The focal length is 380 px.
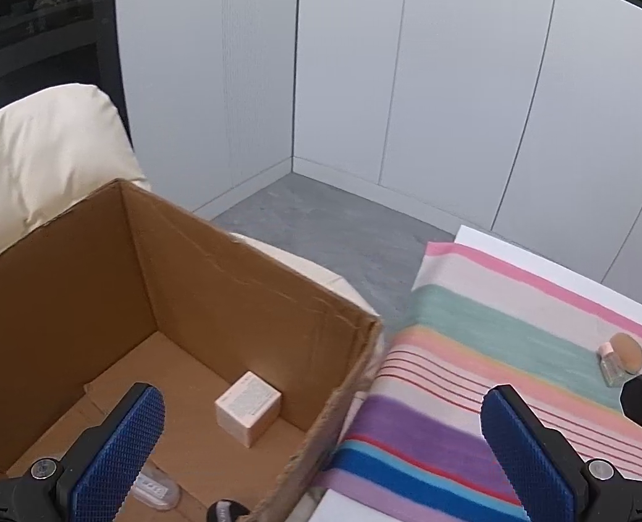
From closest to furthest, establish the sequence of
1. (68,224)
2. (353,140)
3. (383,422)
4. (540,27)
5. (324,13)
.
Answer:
1. (68,224)
2. (383,422)
3. (540,27)
4. (324,13)
5. (353,140)

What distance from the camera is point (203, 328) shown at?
1.222ft

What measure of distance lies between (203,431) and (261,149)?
49.56 inches

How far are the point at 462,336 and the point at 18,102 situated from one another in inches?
25.76

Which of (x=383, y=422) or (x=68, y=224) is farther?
(x=383, y=422)

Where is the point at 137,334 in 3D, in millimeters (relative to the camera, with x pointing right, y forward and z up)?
(-222, 415, -87)

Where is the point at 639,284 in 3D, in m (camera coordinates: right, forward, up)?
(1.127, 0.987, -0.068)

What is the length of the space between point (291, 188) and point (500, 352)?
1.276 metres

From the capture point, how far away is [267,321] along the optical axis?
0.297 metres

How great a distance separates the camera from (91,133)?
0.412 metres

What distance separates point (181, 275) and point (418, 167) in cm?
115.8

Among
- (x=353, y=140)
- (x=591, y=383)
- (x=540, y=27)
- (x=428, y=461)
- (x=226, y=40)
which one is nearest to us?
(x=428, y=461)

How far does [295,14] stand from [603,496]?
154.8 centimetres

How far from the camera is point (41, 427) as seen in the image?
0.306m

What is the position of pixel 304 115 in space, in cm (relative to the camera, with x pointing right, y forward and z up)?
(-6.6, 148.5, 59.8)

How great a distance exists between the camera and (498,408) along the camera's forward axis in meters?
0.094

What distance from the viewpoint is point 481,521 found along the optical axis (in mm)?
260

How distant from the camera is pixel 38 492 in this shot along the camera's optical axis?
5.1 cm

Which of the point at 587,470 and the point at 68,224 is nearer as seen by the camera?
the point at 587,470

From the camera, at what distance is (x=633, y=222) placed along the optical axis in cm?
92.0

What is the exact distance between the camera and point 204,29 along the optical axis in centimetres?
95.2

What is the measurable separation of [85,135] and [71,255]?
21.2cm

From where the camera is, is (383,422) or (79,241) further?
(383,422)
